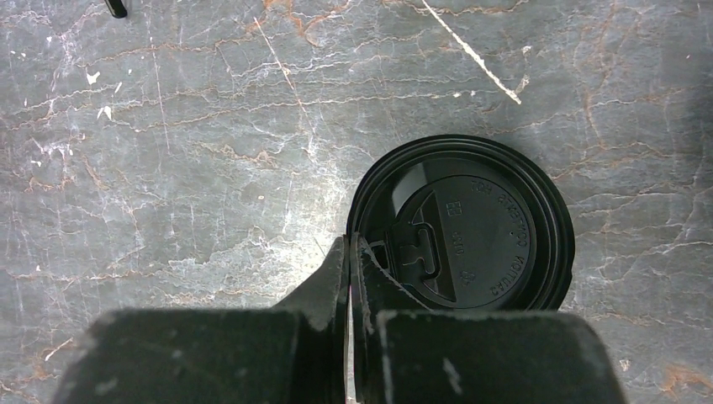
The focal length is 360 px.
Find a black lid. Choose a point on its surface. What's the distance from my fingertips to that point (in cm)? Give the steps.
Where the fingertips would meet: pixel (350, 244), depth ≈ 15.0 cm
Black lid: pixel (459, 215), depth ≈ 16.1 cm
Forward = object depth - fingertip depth = 16.1 - 15.0 = 1.1 cm
Right of the fingertips ≈ 4.8 cm
Down from the fingertips ≈ -1.2 cm
Total distance = √(forward² + right² + down²) = √(1.1² + 4.8² + (-1.2)²) = 5.1 cm
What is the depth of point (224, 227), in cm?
21.0
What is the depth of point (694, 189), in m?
0.14
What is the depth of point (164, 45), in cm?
21.5
